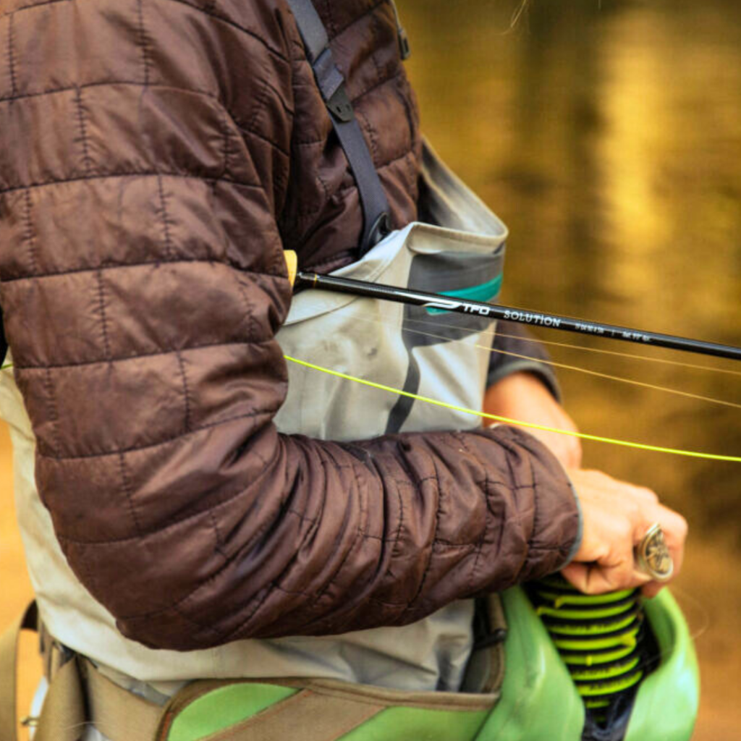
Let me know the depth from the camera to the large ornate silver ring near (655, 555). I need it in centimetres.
Around 88.3 cm.
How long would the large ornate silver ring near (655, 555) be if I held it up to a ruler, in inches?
Around 1.3 in.
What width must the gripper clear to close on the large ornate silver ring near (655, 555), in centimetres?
Around 2.0 cm.
